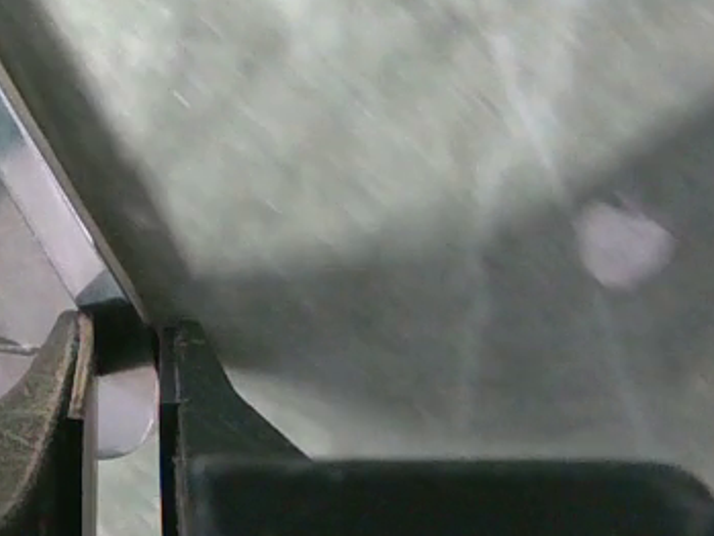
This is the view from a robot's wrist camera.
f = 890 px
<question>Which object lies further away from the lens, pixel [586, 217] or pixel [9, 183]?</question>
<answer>pixel [9, 183]</answer>
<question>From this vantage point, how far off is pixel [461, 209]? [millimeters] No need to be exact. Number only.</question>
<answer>105</answer>
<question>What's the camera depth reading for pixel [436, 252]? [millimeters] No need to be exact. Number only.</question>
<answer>111</answer>
